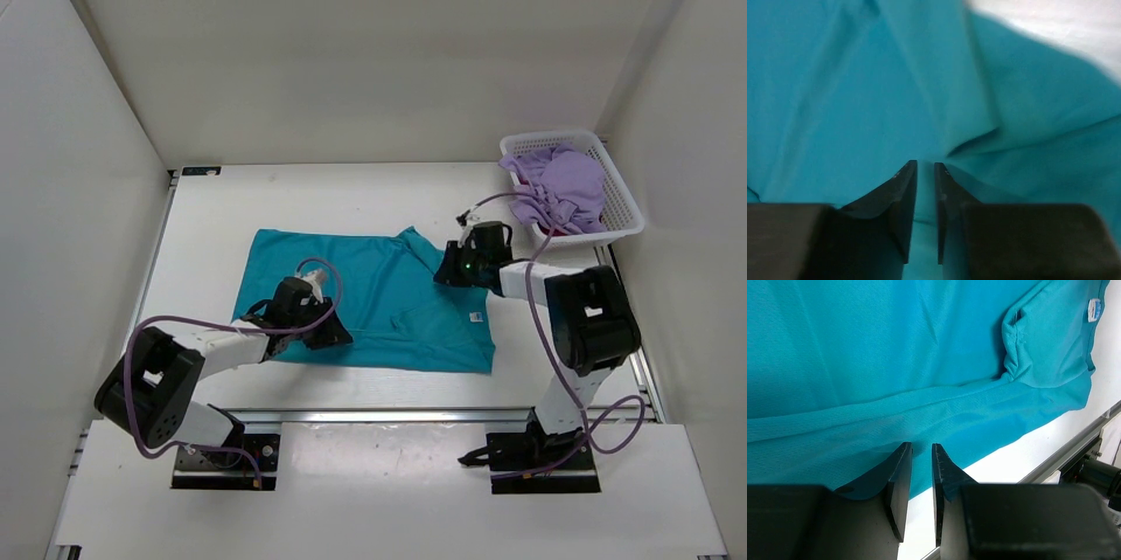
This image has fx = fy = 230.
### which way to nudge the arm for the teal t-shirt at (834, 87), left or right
To center on the teal t-shirt at (834, 87), the arm must translate left.

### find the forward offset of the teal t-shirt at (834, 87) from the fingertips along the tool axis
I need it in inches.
The fingertips would draw even with the teal t-shirt at (834, 87) after a forward move of 3.0 in.

